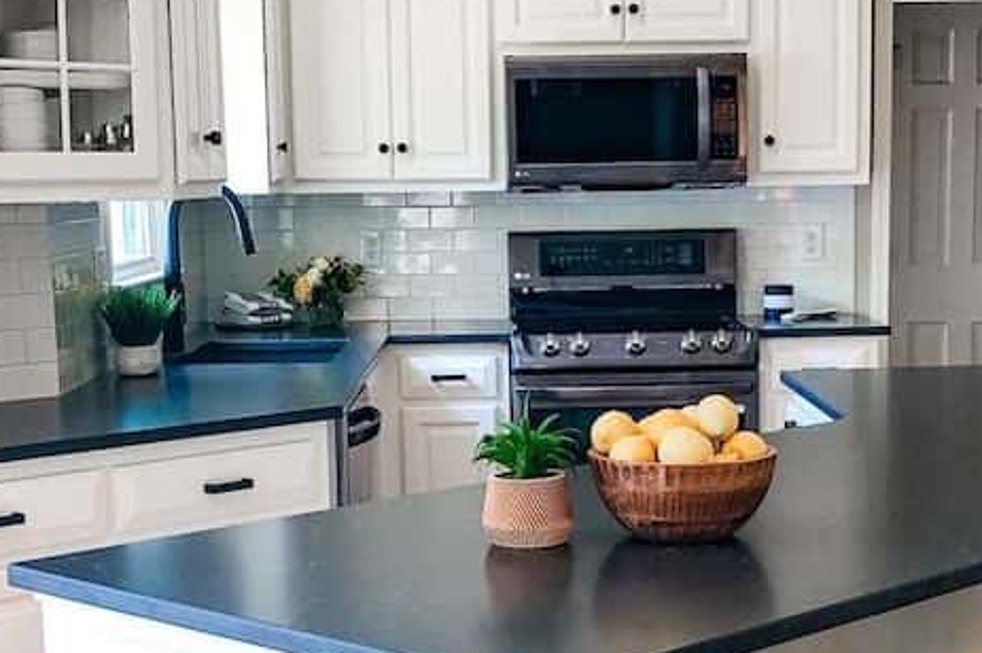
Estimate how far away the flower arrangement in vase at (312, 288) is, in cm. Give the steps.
Endpoints: (269, 287), (365, 287)
Physical size ≈ 31.6 cm
Apparent size = 365 - 269 = 96 px
Focal length ≈ 1880 px
Distance = focal length * physical size / apparent size = 1880 * 31.6 / 96 = 618.8 cm
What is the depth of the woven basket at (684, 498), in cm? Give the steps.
Endpoints: (593, 478), (776, 472)
Physical size ≈ 24.3 cm
Apparent size = sqrt((776 - 593)^2 + (478 - 472)^2) = 183 px
Distance = focal length * physical size / apparent size = 1880 * 24.3 / 183 = 249.6 cm
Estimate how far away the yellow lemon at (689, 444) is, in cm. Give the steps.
Endpoints: (656, 452), (716, 452)
Physical size ≈ 7.9 cm
Apparent size = 716 - 656 = 60 px
Distance = focal length * physical size / apparent size = 1880 * 7.9 / 60 = 247.5 cm
